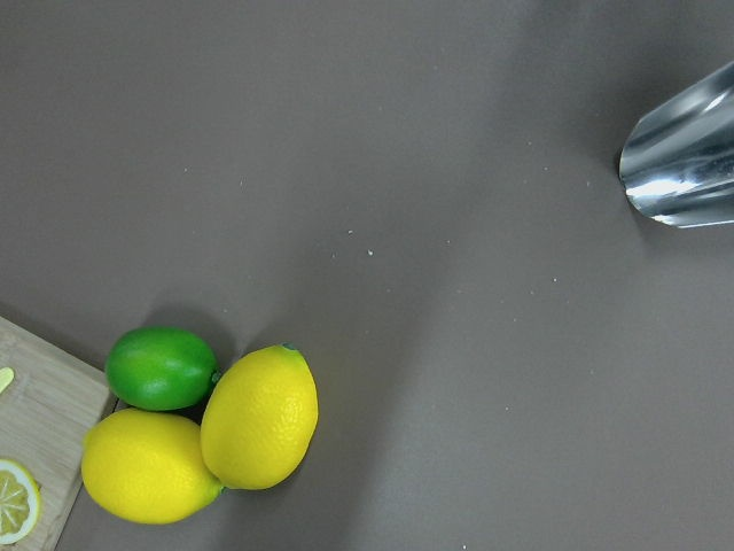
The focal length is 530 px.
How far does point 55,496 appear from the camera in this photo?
36.0cm

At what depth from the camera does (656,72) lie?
0.33 meters

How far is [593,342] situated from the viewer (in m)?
0.33

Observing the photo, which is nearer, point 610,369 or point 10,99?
point 610,369

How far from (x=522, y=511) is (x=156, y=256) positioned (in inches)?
11.69

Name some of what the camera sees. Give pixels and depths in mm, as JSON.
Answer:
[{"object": "metal scoop", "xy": [688, 161], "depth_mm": 311}]

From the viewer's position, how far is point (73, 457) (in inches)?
14.15

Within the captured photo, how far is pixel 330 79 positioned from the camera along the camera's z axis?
0.35m

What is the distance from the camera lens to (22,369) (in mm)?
365

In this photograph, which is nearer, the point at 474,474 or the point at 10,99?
the point at 474,474

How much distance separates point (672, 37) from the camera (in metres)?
0.32

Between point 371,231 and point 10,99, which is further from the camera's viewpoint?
point 10,99

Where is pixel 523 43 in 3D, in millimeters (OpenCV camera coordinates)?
(98, -146, 336)

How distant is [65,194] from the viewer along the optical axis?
38.0 cm

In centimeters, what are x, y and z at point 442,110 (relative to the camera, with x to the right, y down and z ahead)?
(4.8, -10.6, 34.3)

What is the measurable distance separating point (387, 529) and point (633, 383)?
18.3cm

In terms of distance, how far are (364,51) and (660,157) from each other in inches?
7.73

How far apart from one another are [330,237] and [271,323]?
0.233 ft
